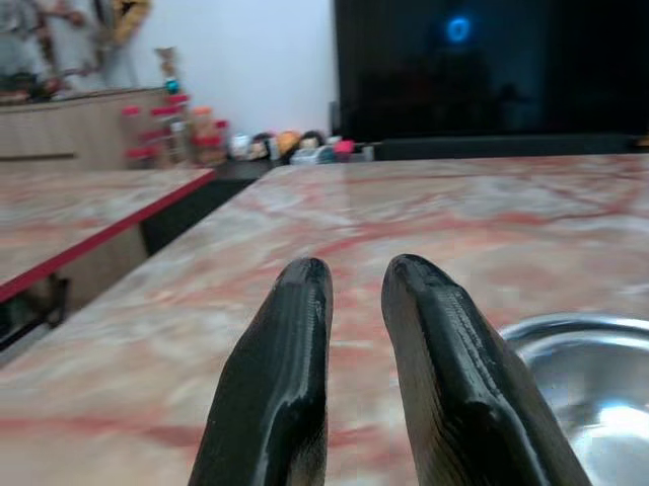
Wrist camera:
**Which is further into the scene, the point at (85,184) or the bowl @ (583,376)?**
point at (85,184)

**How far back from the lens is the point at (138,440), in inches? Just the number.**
10.2

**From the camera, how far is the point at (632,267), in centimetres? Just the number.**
39.7

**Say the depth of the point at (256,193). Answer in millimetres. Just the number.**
781

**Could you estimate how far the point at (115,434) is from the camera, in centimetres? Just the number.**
26.5

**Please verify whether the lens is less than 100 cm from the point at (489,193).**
yep

